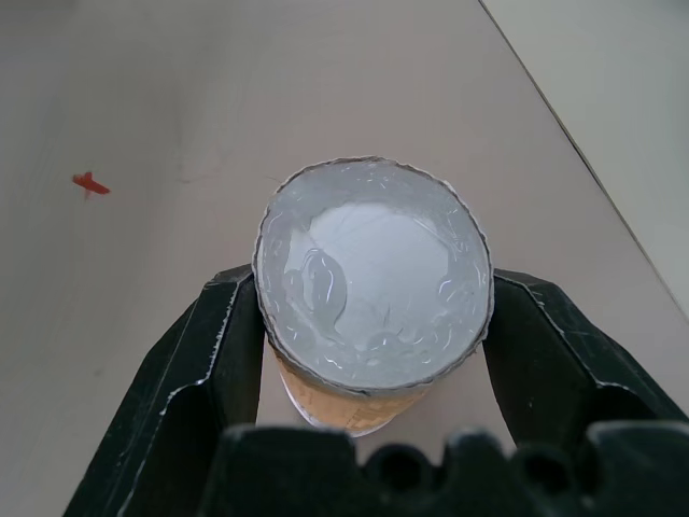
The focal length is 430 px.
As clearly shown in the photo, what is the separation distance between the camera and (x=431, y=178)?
98mm

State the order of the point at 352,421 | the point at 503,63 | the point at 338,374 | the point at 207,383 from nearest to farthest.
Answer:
1. the point at 207,383
2. the point at 338,374
3. the point at 352,421
4. the point at 503,63

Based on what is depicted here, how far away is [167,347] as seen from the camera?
6.7cm

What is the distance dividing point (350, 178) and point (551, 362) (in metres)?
0.055

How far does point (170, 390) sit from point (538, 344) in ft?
0.198

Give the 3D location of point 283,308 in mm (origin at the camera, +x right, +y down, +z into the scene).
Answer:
(-11, 10, 85)

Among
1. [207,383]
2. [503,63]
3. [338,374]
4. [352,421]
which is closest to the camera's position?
[207,383]

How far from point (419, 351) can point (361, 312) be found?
14 millimetres

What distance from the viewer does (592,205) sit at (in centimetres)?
21.0

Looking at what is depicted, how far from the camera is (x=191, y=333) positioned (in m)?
0.069

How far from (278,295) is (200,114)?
143 millimetres

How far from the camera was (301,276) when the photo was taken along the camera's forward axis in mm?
88

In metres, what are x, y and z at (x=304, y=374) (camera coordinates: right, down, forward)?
(-0.007, 0.023, 0.084)

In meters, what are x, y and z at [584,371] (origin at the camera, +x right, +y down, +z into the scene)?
(0.036, 0.017, 0.062)

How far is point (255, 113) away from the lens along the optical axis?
20.1 centimetres

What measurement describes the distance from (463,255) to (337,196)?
0.030 metres

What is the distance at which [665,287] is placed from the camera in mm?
198

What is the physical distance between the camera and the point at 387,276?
0.291 ft

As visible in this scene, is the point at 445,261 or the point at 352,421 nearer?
the point at 445,261

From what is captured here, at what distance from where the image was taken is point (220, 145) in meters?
0.192

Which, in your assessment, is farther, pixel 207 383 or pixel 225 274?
pixel 225 274

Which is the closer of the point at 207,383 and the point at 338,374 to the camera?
the point at 207,383
